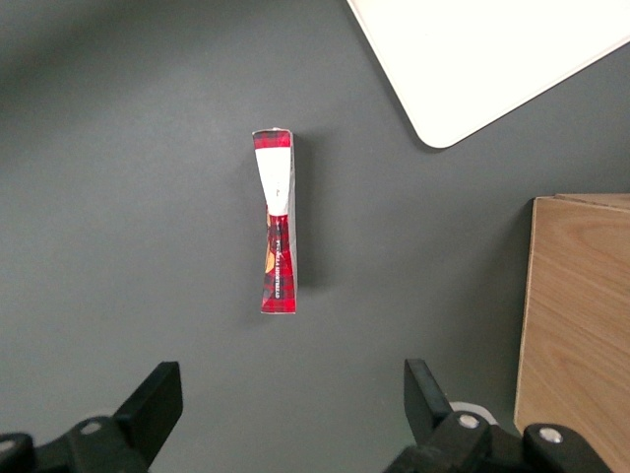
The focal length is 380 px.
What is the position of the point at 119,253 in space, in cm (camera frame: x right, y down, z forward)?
(-28.5, 1.7, 54.7)

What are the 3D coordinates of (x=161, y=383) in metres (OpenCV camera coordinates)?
(-0.054, 0.049, 0.131)

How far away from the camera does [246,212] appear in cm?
53.0

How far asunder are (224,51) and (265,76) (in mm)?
59

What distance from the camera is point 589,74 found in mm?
483

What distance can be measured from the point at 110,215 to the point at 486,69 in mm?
539

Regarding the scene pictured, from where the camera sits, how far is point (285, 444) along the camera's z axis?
0.62m

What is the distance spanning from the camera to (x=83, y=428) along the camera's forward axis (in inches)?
4.01

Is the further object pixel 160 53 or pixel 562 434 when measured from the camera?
pixel 160 53

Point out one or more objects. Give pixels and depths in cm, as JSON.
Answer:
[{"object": "red cookie box", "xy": [276, 236], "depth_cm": 42.4}, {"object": "tray", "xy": [492, 59], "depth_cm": 47.7}]

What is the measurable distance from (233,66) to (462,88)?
29.4 cm

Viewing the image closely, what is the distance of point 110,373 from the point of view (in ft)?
1.94

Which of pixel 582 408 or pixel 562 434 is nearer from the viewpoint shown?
pixel 562 434

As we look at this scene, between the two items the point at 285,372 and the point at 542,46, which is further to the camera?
the point at 285,372

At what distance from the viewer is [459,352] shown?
575mm

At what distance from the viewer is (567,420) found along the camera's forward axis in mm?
453

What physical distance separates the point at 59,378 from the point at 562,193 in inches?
31.22

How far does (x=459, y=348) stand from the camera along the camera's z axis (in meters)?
0.57
